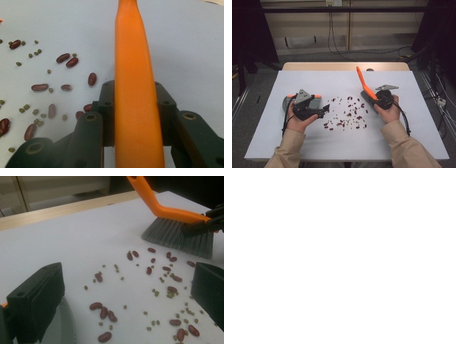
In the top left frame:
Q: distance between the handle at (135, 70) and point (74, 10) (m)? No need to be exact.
0.21 meters
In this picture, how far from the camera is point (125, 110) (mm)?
75 millimeters
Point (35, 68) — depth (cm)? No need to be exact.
19 centimeters
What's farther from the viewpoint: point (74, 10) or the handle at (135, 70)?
point (74, 10)
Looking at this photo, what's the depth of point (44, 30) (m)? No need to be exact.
0.22 meters
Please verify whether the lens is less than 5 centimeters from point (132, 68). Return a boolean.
false
